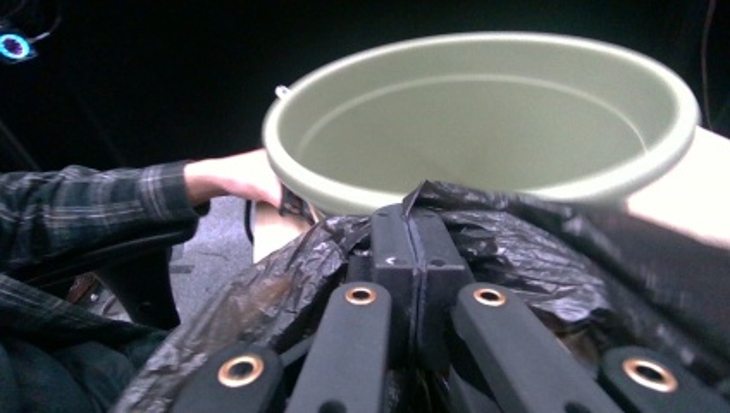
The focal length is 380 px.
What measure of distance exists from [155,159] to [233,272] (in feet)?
1.555

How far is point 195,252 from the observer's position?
146.4 centimetres

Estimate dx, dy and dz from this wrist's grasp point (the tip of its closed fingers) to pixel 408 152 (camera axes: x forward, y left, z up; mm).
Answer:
(208, -29, 53)

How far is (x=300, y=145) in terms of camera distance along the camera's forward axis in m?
0.245

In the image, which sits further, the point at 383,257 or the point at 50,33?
the point at 50,33

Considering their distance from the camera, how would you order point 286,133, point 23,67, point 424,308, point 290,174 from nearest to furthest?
point 424,308
point 290,174
point 286,133
point 23,67

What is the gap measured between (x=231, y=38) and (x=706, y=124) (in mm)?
1705

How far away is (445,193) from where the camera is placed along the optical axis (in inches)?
4.87

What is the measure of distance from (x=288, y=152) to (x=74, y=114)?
49.66 inches

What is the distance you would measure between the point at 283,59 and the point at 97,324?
0.939 m

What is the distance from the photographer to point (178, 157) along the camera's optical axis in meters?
1.288

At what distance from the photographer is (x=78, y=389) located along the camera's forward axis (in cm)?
35.5

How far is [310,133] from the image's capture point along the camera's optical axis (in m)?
0.260

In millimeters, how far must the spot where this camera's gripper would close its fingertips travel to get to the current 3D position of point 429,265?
35

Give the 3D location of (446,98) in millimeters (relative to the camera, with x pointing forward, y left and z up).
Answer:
(306, -67, 88)

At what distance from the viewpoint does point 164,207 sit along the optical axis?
1.464ft

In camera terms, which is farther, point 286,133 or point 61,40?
point 61,40

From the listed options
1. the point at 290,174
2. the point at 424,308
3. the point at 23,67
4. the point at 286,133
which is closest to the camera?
the point at 424,308

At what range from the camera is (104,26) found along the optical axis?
1.020m

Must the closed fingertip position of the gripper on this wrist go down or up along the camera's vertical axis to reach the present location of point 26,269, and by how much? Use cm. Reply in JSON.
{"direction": "down", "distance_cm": 6.9}

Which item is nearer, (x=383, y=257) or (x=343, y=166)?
(x=383, y=257)

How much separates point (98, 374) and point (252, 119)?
983mm

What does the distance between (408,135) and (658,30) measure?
152.5cm

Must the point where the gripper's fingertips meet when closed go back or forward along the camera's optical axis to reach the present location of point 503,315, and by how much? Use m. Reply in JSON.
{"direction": "back", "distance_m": 0.048}

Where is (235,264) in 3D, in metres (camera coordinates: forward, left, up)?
(1.376, 0.476, -0.214)

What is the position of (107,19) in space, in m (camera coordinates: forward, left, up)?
(1.013, 0.701, 0.509)

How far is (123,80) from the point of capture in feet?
3.631
